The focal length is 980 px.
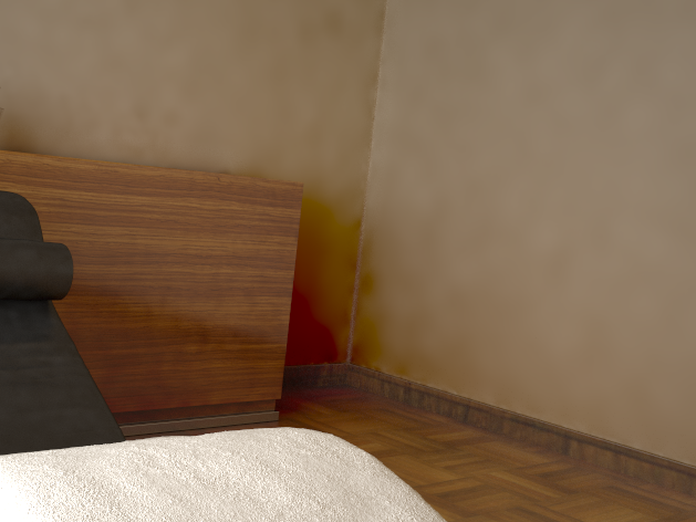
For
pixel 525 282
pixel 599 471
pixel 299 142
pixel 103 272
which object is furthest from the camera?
pixel 299 142

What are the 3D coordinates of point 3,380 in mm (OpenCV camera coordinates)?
(-688, 241, 1928)

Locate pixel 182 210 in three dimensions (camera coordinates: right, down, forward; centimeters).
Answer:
(-56, -17, 325)

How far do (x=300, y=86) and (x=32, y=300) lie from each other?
222cm

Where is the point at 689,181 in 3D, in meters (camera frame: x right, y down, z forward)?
(1.16, -0.27, 3.42)

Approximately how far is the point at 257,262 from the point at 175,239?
373 mm

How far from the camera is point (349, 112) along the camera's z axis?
4.35 meters

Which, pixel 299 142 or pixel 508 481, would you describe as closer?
pixel 508 481

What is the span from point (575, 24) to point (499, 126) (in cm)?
50

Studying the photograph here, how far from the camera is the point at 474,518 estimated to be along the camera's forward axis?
2869 mm

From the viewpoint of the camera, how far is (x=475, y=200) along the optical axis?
13.3 feet

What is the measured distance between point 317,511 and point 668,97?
2633 millimetres

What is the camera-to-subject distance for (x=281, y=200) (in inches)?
140

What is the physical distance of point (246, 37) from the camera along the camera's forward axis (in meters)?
3.89

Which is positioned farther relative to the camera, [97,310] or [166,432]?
[166,432]

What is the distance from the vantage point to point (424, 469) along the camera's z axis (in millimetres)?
3300

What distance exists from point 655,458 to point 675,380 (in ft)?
0.91

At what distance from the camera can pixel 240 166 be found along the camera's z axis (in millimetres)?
3957

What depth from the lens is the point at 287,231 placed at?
359 cm

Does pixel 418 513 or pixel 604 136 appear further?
pixel 604 136

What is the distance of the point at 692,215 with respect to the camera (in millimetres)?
3416

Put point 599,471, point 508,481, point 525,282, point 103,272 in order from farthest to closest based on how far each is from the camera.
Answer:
point 525,282
point 599,471
point 508,481
point 103,272

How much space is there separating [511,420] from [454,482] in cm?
78
